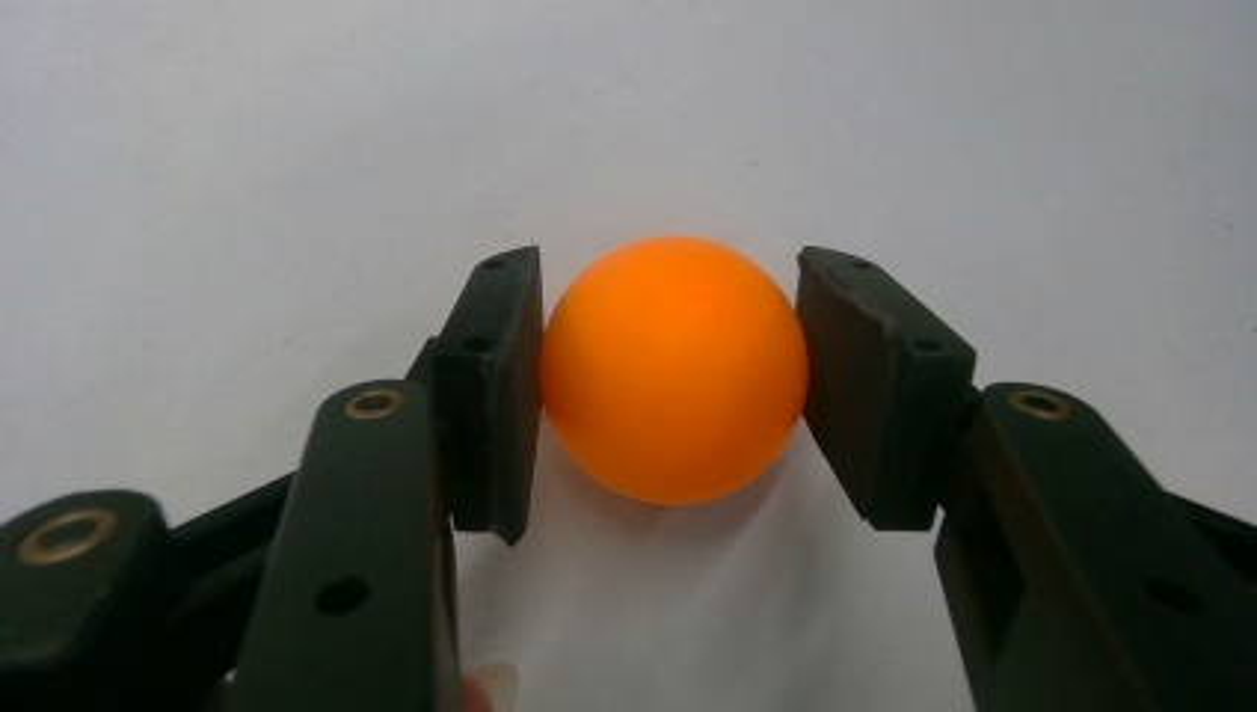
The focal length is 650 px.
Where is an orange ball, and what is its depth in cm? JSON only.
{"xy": [674, 369], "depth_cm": 7.5}
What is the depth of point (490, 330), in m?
0.08
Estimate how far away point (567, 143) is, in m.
0.14
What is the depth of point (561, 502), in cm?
10.7
